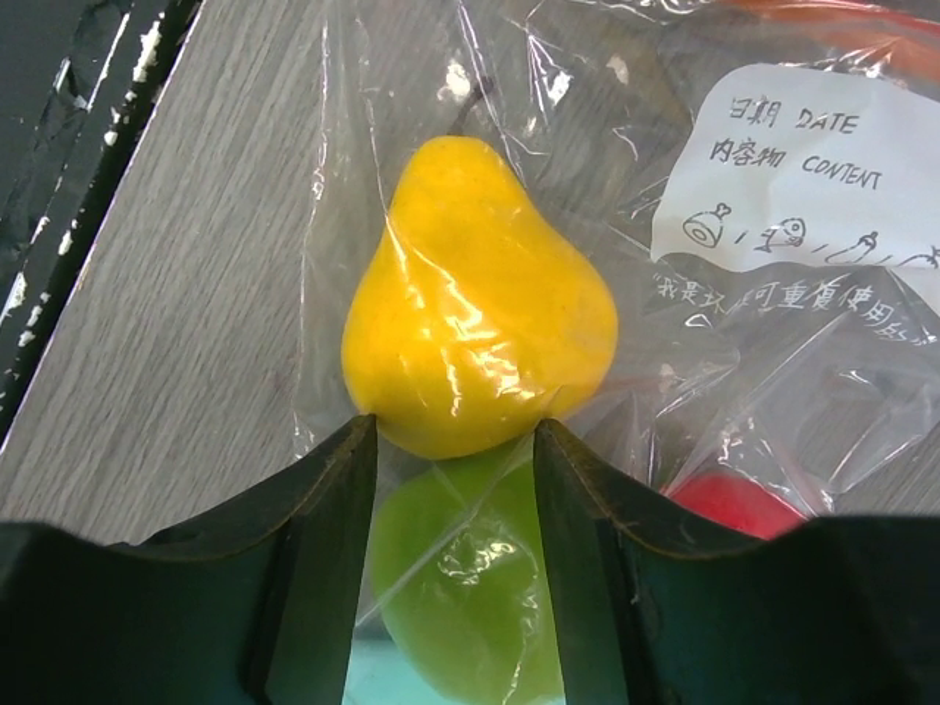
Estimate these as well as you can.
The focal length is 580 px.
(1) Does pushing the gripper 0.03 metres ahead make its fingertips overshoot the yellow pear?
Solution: Yes.
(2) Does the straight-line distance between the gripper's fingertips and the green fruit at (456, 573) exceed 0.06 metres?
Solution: No.
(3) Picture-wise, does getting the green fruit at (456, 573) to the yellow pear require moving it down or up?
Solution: Up.
